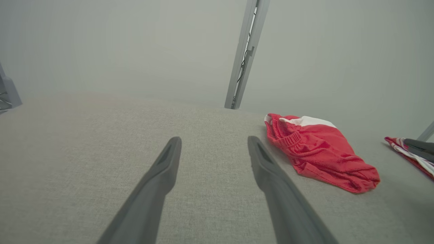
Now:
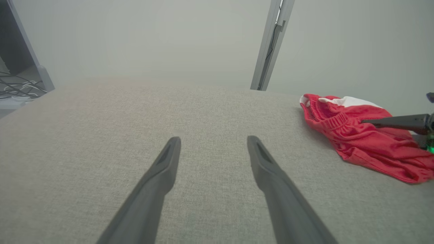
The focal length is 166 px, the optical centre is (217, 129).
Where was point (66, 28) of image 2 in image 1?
[39, 41]
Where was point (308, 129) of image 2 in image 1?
[270, 146]
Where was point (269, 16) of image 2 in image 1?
[240, 42]
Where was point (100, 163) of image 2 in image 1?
[66, 183]
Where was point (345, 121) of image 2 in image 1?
[299, 139]
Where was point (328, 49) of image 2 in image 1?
[292, 73]
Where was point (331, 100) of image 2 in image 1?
[289, 120]
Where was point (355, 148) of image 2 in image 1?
[307, 163]
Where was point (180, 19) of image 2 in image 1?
[157, 40]
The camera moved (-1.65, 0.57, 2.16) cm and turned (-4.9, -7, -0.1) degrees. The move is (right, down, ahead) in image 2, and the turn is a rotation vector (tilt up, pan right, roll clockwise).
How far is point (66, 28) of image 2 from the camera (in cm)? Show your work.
Same point in image 1: (39, 41)
Lens distortion: too large to triangulate
Estimated depth ≈ 61.3 cm
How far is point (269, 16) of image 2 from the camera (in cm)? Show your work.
Same point in image 1: (240, 42)
Lens distortion: small
With the camera's turn undone = (240, 42) rotated by (4.9, 7, 0.1) degrees = (263, 20)
Parallax in x = 263 − 269 = -6 px, too small to triangulate
Estimated depth ≈ 55.0 cm
